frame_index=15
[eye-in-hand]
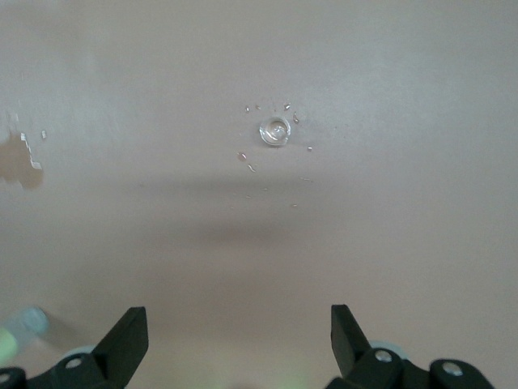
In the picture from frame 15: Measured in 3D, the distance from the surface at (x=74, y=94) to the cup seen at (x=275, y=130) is 41.3 cm.
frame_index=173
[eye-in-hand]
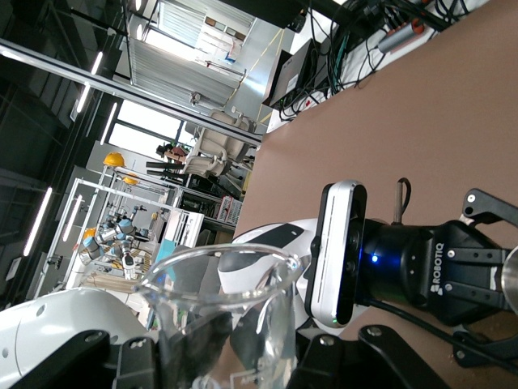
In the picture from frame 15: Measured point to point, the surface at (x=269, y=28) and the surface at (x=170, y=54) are 19.0 cm apart.
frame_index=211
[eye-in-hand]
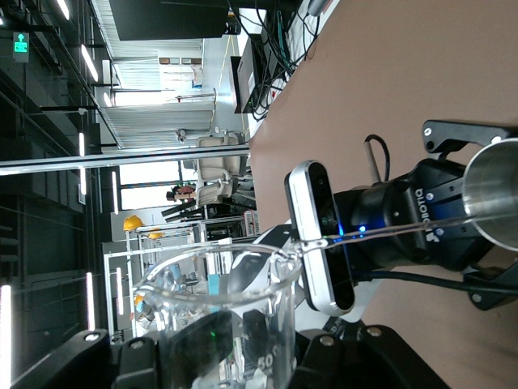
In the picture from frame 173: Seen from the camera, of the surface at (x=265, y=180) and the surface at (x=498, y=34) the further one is the surface at (x=265, y=180).
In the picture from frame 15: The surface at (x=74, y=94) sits 62.5 cm from the camera.
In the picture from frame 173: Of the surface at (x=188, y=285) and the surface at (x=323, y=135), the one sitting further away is the surface at (x=323, y=135).
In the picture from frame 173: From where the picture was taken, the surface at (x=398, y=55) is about 64.0 cm away.
